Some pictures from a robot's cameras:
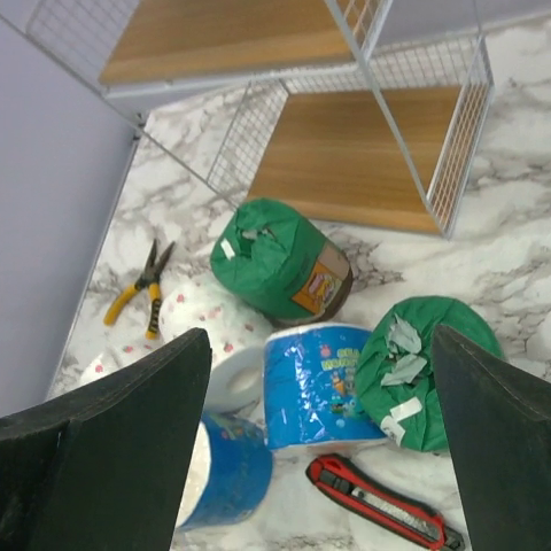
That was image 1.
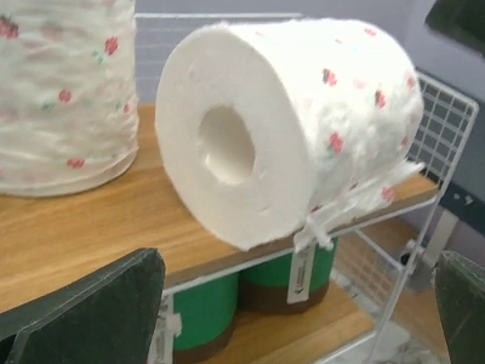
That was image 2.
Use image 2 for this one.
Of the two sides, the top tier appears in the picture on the left.
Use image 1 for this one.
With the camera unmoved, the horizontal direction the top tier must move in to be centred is right.
